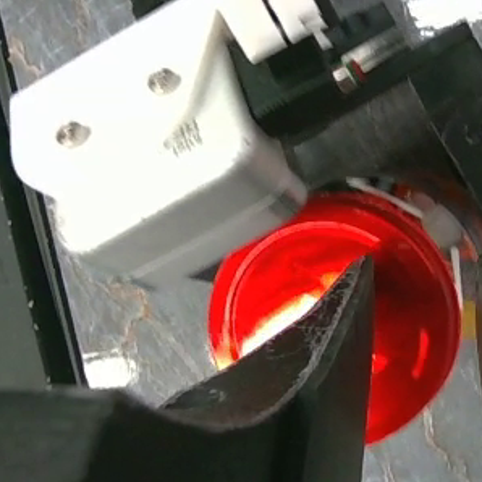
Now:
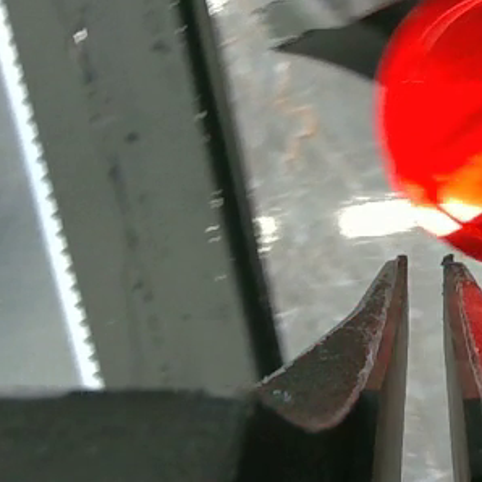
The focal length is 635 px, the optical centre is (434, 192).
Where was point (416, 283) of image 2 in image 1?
hidden
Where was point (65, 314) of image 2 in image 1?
out of view
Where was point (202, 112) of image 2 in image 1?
[32, 298]
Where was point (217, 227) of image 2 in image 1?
hidden
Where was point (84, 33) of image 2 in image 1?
out of view
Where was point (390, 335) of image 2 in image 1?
on the gripper
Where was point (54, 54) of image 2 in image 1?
out of view
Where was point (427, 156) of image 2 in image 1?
moved
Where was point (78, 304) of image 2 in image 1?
out of view
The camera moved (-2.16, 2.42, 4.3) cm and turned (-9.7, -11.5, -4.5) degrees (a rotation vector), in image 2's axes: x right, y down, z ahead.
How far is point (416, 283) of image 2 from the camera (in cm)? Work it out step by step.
Match in image 1: hidden, so can't triangulate
Depth by eye ≈ 28.9 cm
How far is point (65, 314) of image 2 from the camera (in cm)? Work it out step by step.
Match in image 1: out of view, so can't triangulate
Depth by eye ≈ 37.3 cm
